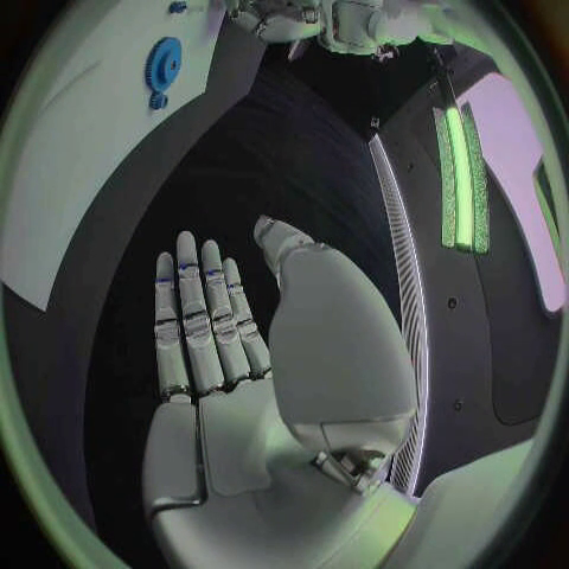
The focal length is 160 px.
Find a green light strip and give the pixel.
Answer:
[458, 176]

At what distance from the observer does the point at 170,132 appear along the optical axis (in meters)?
0.195

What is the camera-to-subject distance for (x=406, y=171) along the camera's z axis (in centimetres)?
149.2

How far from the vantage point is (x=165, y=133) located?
184 mm
